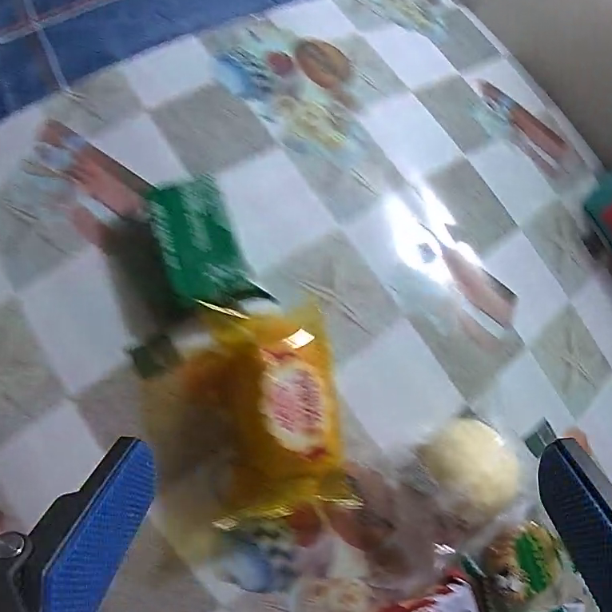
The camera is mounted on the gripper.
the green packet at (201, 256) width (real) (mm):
39
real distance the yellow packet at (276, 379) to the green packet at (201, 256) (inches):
3
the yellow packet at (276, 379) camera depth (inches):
9
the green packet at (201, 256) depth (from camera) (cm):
24
